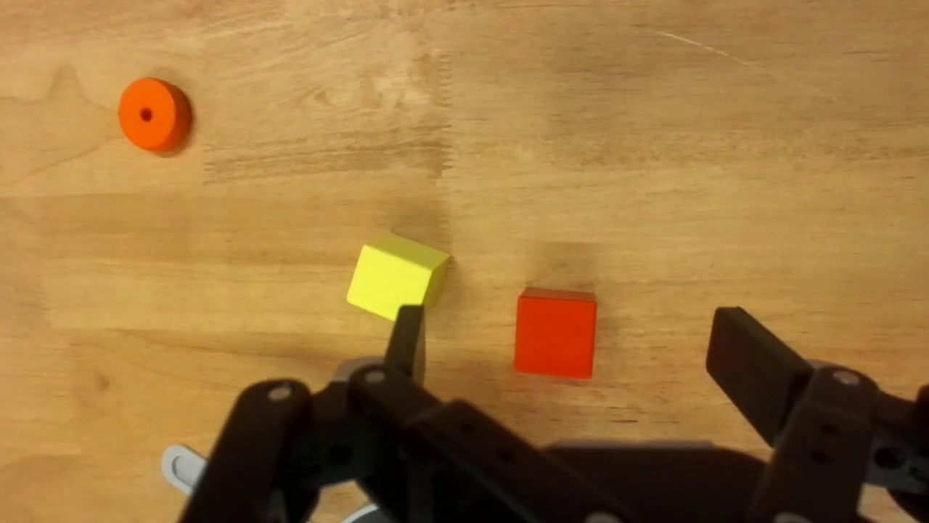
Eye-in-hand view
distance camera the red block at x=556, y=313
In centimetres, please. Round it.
22

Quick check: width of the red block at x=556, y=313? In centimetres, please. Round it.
3

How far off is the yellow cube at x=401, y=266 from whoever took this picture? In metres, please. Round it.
0.23

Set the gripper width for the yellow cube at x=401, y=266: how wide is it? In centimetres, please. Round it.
4

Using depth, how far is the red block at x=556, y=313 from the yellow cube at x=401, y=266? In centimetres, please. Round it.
7

